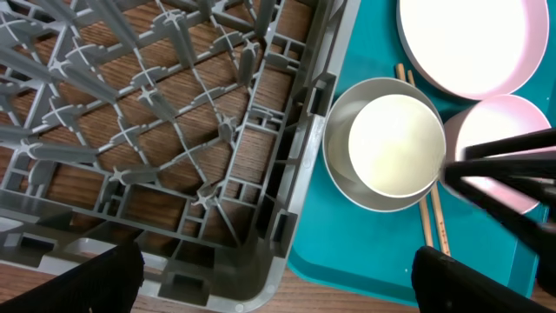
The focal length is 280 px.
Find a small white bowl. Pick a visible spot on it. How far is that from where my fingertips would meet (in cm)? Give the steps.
Where the fingertips would meet: pixel (276, 257), depth ≈ 9.5 cm
Small white bowl: pixel (334, 143), depth ≈ 22.7 cm
Ahead = object depth - fingertip depth = 22.7 - 9.5 = 13.2 cm
Right of the fingertips ≈ 4.6 cm
Down from the fingertips ≈ -4.5 cm
Straight-line distance = √(ahead² + right² + down²) = √(13.2² + 4.6² + (-4.5)²) = 14.7 cm
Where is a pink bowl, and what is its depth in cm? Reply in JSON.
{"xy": [495, 130], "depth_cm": 27.3}
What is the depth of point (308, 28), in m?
0.28
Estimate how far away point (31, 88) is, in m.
0.23
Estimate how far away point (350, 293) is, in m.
0.29
